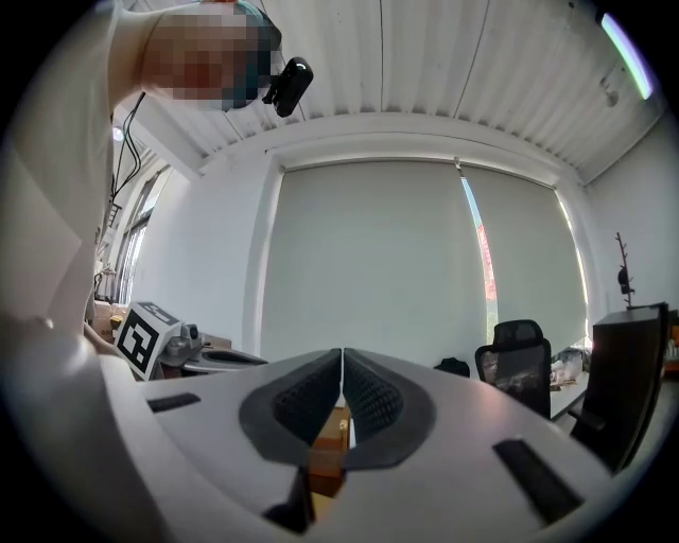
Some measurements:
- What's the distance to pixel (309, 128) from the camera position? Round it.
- Around 123 cm
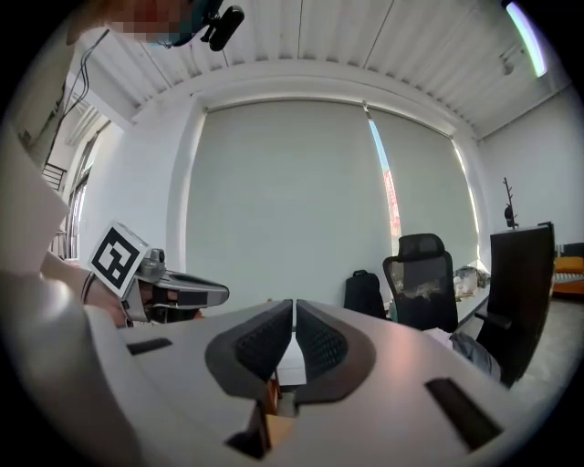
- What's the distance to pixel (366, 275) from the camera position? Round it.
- Around 99 cm
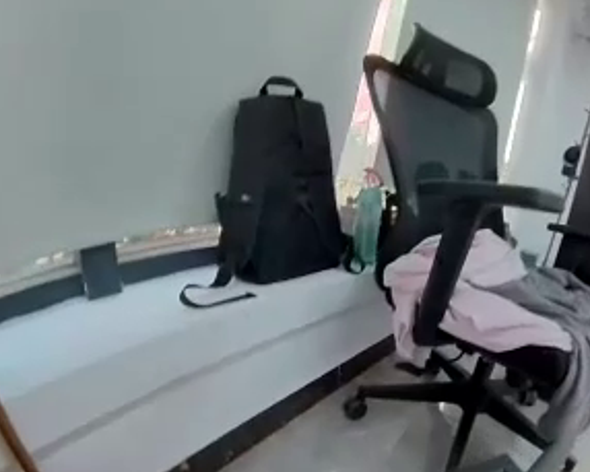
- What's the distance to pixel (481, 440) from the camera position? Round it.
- Around 68 cm
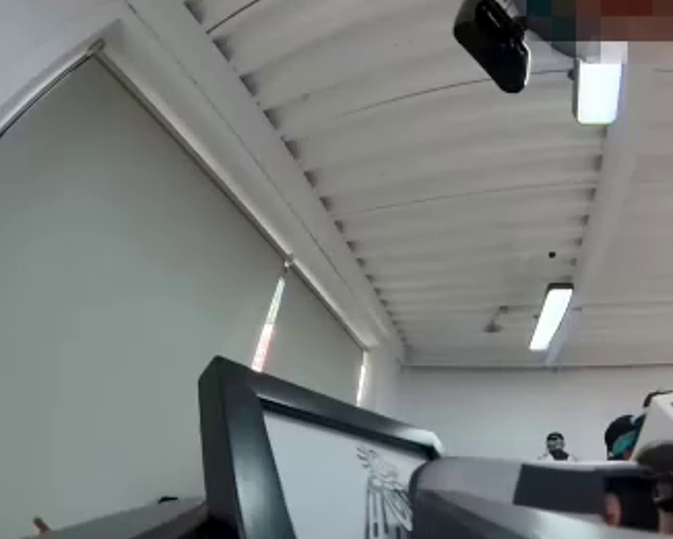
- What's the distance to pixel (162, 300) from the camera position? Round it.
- Around 143 cm
